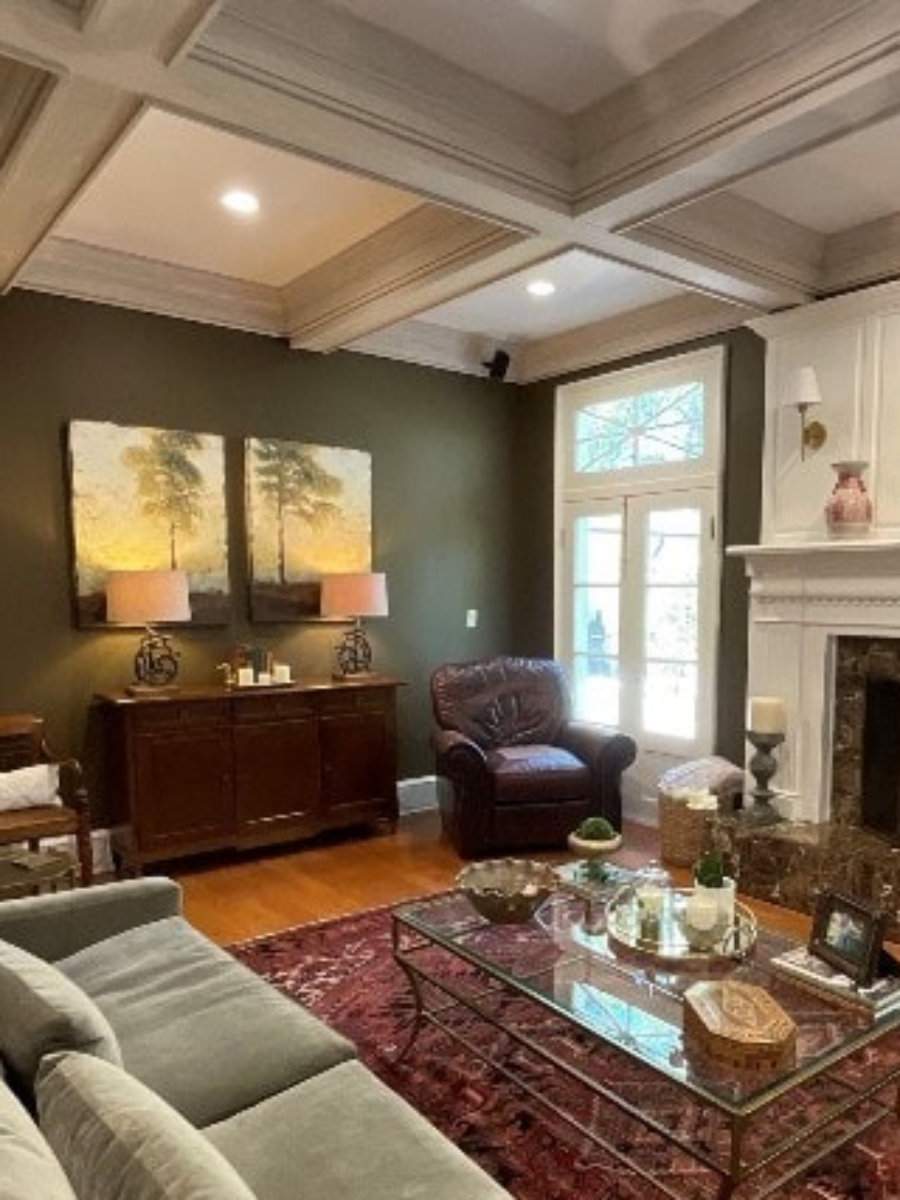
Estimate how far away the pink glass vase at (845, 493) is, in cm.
395.3
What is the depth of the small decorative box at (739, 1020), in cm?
192.6
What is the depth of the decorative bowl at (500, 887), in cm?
264.1
